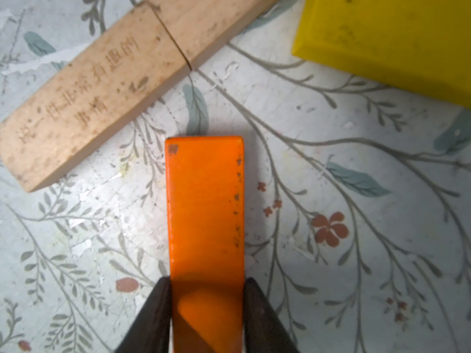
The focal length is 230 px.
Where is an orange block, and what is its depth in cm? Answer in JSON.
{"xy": [204, 161], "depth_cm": 8.1}
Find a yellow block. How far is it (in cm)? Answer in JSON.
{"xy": [414, 30], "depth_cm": 7.5}
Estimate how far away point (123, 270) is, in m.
0.104
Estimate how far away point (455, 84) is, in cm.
7.7
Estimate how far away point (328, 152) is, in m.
0.094
